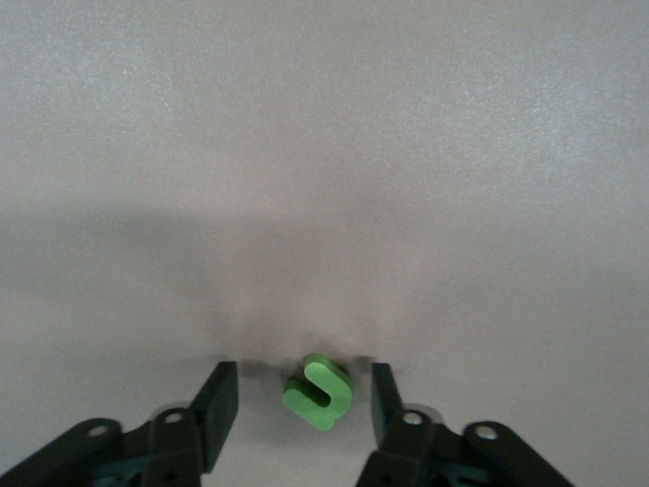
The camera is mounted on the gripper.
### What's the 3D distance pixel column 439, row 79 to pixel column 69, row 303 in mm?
approximately 166 mm

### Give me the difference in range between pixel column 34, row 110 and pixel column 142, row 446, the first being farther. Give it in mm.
approximately 35 mm

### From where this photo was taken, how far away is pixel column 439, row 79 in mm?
approximately 142 mm

